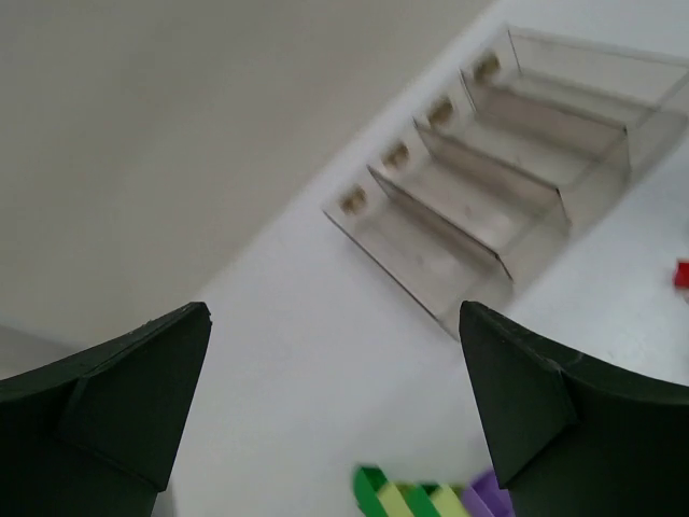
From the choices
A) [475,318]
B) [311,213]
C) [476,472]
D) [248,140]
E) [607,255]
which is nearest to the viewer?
[475,318]

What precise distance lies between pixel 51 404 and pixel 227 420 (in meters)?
0.48

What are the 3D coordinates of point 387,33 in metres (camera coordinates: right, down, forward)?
(0.057, -0.332, 0.604)

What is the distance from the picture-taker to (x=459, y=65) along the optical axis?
617mm

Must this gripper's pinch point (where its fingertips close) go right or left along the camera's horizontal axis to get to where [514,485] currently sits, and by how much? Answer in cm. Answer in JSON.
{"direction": "right", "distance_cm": 4.7}

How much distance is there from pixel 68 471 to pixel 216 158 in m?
0.56

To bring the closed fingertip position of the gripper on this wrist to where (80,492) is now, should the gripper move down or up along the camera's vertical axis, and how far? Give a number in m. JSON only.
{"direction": "down", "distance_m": 0.028}

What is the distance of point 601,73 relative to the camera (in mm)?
453

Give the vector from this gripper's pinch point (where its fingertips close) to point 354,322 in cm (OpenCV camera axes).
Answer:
(1.4, 5.1, 33.6)

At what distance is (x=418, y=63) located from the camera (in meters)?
0.65

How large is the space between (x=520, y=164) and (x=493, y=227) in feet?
0.28

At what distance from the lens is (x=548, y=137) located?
0.47m

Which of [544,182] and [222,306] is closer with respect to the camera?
[544,182]

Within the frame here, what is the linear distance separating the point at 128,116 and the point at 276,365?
35.0cm

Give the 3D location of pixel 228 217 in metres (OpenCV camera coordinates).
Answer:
(-0.181, -0.072, 0.643)

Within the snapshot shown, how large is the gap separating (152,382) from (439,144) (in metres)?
0.48

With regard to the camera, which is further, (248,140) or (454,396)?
(248,140)

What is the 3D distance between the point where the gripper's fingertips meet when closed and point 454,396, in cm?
27.5

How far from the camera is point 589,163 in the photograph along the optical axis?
423 millimetres

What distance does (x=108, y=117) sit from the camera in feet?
1.62

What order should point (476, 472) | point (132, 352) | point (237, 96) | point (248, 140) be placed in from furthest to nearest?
1. point (248, 140)
2. point (237, 96)
3. point (476, 472)
4. point (132, 352)

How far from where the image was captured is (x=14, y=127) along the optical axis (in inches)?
17.92

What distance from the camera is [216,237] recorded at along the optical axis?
0.65 metres

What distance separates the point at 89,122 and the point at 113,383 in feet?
1.66

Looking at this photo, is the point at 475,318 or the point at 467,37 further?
the point at 467,37

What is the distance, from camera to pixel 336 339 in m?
0.49

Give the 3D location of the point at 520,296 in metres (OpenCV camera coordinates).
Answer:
(0.163, 0.030, 0.396)
